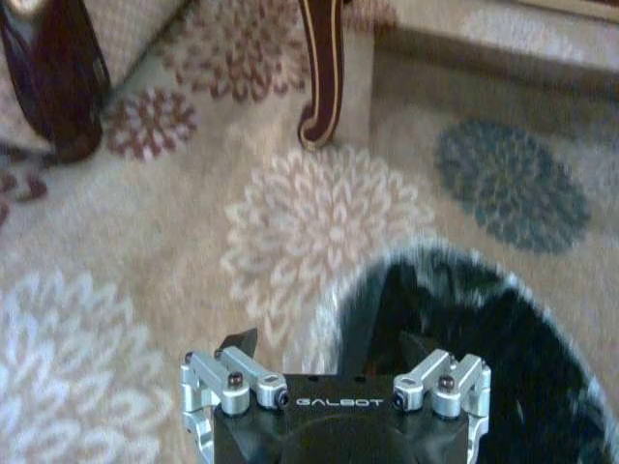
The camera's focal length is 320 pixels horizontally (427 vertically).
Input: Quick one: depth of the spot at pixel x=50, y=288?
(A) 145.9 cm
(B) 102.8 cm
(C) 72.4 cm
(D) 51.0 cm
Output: D
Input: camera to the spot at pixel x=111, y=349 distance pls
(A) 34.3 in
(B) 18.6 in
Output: B
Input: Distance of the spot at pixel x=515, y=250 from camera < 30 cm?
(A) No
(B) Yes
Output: A
